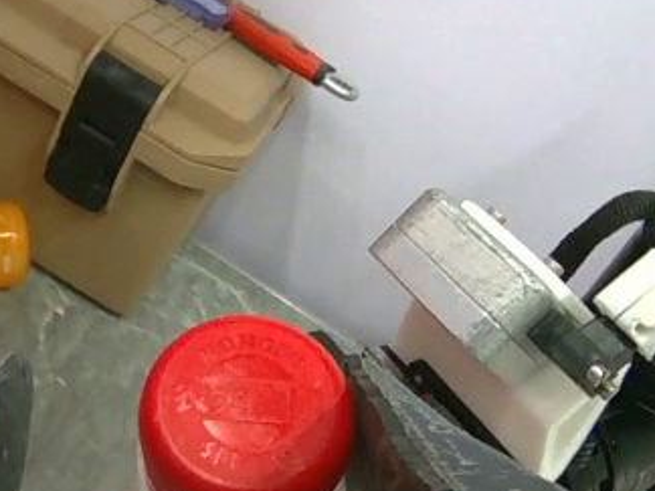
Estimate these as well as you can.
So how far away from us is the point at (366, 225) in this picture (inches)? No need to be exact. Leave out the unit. 34
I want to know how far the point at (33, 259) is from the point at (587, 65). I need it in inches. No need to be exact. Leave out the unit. 19
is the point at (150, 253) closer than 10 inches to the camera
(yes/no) No.
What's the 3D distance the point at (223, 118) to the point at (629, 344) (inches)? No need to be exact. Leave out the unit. 16
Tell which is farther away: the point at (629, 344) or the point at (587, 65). point at (587, 65)
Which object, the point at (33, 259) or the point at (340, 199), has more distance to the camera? point at (340, 199)
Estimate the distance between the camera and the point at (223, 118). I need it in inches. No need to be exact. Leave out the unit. 23
